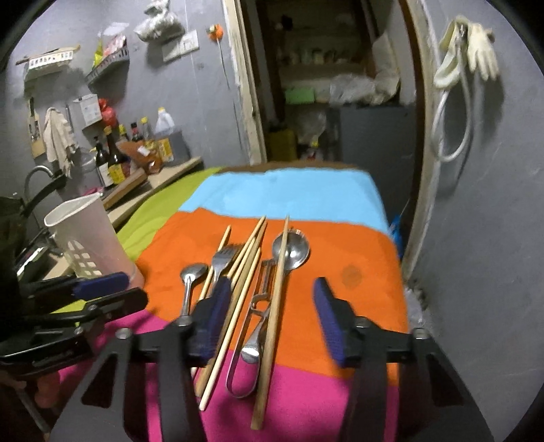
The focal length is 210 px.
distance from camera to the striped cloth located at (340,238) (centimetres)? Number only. 24.5
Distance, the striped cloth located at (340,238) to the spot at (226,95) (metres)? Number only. 0.687
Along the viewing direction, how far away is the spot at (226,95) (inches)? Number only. 25.5
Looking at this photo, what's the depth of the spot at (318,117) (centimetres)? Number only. 168.1
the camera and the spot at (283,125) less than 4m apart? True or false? True.
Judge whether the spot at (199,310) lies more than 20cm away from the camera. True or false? False.
